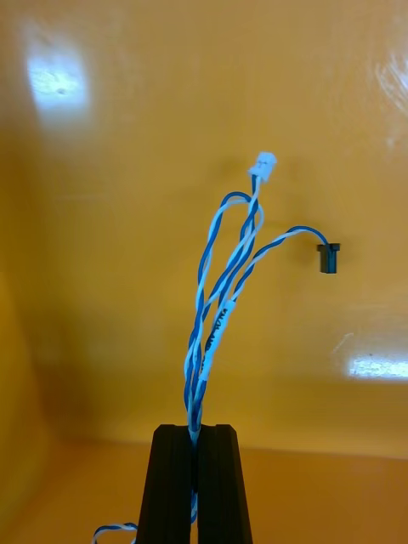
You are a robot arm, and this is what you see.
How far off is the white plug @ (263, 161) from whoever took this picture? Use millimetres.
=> 117 mm from the camera.
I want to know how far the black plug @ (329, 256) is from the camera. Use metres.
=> I'd say 0.123 m.
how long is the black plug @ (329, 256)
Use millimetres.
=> Around 11 mm, longest side.
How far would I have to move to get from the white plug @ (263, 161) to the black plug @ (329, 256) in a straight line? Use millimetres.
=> Approximately 42 mm.
